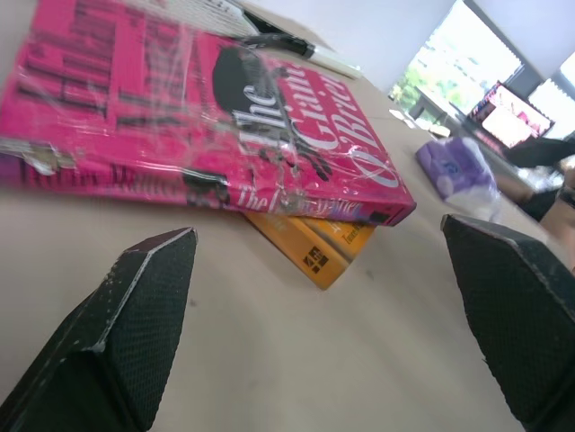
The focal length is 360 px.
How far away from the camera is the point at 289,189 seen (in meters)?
0.196

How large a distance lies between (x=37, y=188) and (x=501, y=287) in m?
0.164

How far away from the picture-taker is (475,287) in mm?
83

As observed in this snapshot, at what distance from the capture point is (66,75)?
16.2 cm

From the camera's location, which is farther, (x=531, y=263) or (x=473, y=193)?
(x=473, y=193)

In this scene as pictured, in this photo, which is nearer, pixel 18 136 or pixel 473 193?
pixel 18 136

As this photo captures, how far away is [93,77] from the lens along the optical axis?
0.169 m

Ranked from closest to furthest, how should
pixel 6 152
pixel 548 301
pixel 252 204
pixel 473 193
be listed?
pixel 548 301, pixel 6 152, pixel 252 204, pixel 473 193

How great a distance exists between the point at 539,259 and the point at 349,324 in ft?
0.467

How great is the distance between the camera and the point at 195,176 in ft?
0.531

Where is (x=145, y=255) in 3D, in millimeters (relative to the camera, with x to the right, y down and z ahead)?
(-29, 8, 72)

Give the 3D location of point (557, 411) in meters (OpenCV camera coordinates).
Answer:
(0.047, 0.034, 0.061)

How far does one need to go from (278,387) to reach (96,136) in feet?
0.424

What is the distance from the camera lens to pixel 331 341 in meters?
0.183

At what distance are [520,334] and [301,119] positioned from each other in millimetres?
212

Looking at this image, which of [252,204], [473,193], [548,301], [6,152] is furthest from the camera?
[473,193]

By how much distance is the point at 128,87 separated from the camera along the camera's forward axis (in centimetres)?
17.7

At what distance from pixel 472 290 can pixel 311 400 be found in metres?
0.096

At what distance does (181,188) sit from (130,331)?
0.107 metres

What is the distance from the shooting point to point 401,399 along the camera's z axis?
17.7 cm

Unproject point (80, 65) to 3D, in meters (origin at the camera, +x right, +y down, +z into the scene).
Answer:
(-0.101, -0.074, 0.170)

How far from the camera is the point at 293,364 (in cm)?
15.9

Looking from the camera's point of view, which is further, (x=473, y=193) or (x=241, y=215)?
(x=473, y=193)
